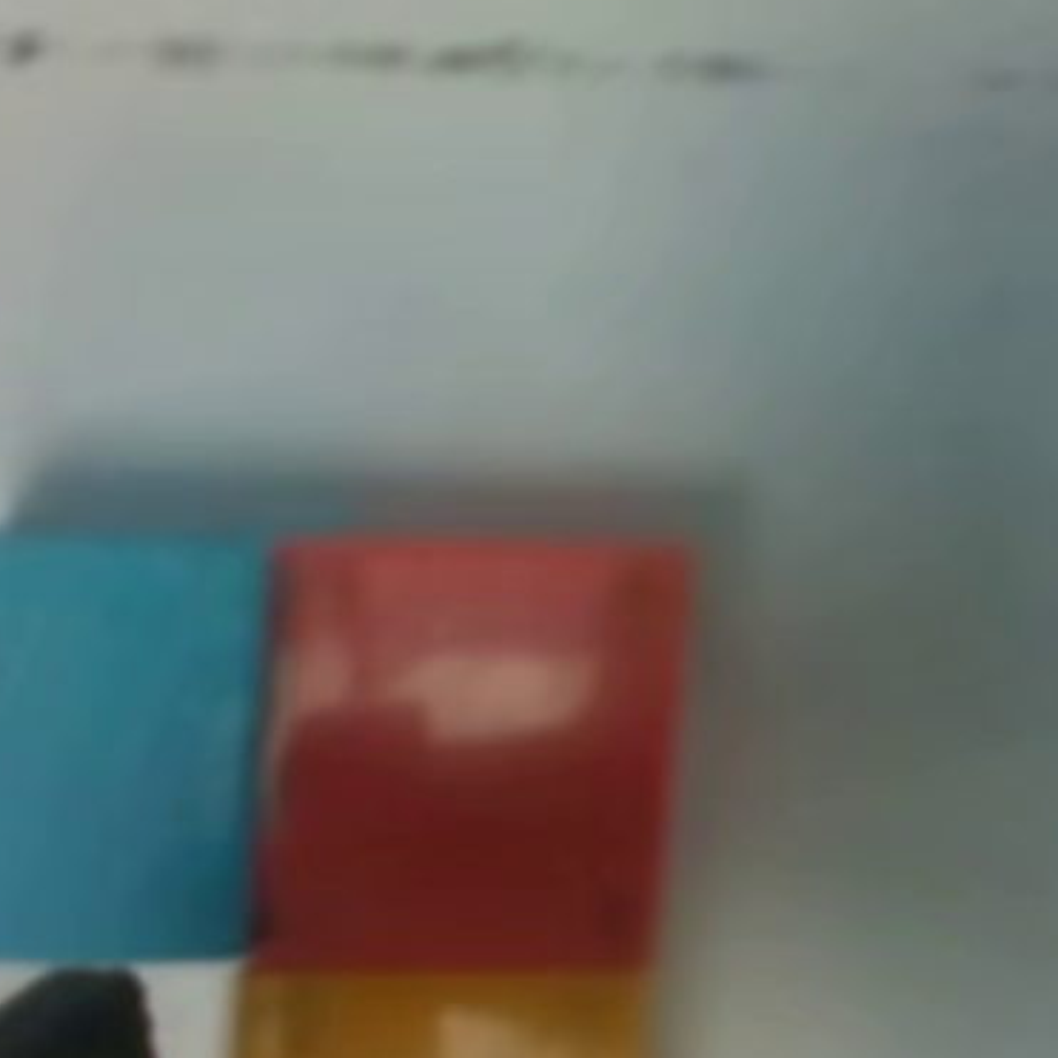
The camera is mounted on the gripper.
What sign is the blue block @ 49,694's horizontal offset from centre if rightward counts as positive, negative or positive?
Negative.

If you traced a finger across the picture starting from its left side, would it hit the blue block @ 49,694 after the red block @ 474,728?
No.

